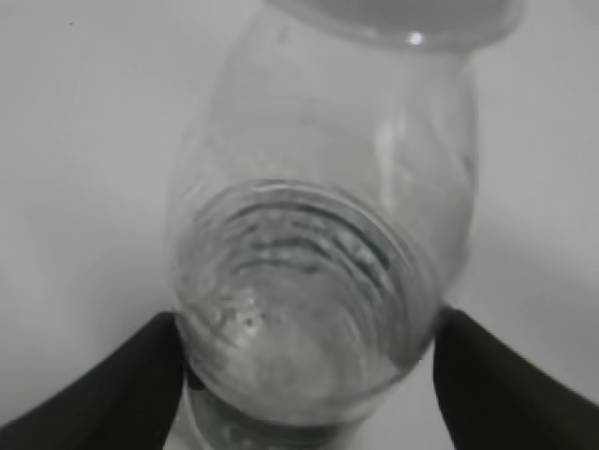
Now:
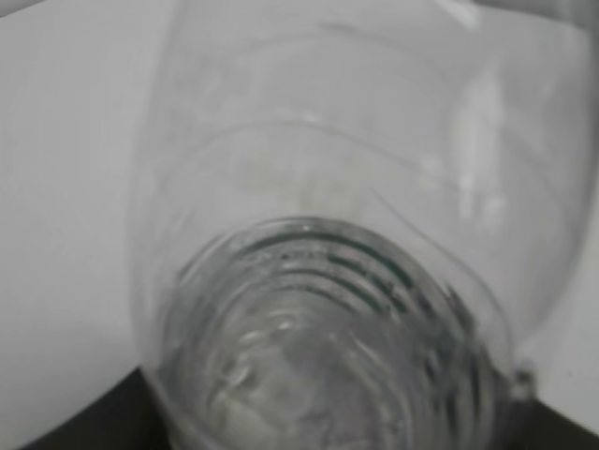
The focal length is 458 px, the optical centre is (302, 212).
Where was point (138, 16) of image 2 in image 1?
out of view
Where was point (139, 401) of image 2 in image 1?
on the gripper
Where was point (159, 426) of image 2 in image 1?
on the gripper
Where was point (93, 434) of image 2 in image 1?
on the gripper
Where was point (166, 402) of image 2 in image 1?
on the gripper
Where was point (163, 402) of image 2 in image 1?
on the gripper
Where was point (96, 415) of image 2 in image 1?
on the gripper
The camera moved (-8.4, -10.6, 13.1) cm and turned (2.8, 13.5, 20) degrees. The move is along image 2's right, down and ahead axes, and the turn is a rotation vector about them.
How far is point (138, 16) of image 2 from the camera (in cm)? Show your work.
In image 1: out of view, so can't triangulate
Depth by eye ~ 26.9 cm
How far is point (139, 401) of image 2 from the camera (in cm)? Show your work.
In image 1: it moves with the camera, so can't triangulate
Depth by eye ~ 7.8 cm
